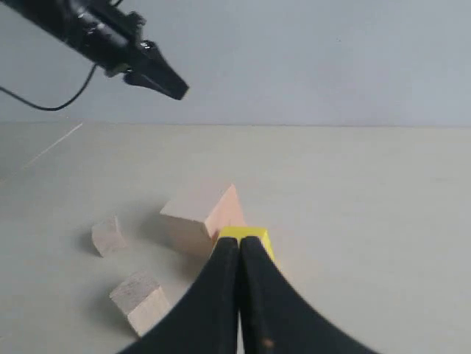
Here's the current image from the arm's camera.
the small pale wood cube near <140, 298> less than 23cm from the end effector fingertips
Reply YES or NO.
NO
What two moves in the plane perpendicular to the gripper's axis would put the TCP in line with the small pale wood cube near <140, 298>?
11.1cm to the left / 22.9cm down
